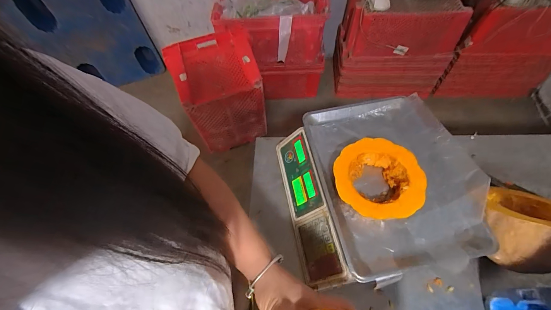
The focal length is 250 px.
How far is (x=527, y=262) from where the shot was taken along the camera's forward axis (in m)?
0.428

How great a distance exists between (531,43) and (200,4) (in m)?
1.999

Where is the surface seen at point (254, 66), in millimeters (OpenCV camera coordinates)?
(-100, -414, 1171)

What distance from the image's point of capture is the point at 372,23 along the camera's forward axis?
1.409 meters

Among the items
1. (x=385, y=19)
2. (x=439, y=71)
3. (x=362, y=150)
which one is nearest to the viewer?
(x=362, y=150)

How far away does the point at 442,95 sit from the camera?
5.813 ft

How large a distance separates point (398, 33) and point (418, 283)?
1.381 metres

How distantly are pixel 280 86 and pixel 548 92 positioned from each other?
181.6cm

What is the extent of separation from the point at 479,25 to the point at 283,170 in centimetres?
158.5

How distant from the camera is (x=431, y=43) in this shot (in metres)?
1.411

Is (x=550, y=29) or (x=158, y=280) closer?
(x=158, y=280)

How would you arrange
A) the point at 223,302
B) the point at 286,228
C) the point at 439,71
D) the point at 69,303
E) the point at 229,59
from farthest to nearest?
the point at 439,71 → the point at 229,59 → the point at 286,228 → the point at 223,302 → the point at 69,303

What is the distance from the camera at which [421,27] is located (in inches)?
53.80

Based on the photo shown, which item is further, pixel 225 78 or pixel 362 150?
pixel 225 78

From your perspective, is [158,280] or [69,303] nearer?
[69,303]

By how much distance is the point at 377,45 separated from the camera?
1507mm

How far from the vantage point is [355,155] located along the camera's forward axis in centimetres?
46.1

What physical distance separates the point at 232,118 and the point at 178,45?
42.8cm

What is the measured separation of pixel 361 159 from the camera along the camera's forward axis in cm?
46.6

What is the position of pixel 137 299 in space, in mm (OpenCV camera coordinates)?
(-95, 99, 172)

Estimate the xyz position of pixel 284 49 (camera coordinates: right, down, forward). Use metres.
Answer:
(0.050, -0.606, 1.443)

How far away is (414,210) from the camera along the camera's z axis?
0.403 metres

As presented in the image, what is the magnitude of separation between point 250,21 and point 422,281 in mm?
1337
